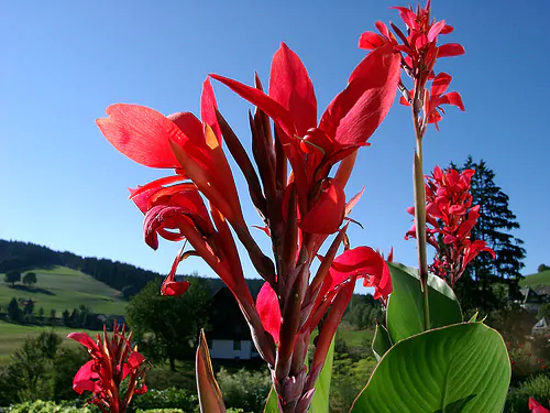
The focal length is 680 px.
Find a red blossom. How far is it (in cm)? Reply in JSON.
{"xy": [332, 122], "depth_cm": 47.5}
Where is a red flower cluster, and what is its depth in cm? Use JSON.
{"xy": [450, 223], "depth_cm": 138.2}
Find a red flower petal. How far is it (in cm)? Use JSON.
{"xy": [364, 98], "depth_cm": 45.9}
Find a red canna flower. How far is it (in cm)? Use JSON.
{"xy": [177, 147], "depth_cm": 45.4}
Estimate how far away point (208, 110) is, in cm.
49.6
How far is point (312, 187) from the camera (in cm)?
47.0
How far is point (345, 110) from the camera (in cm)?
47.1
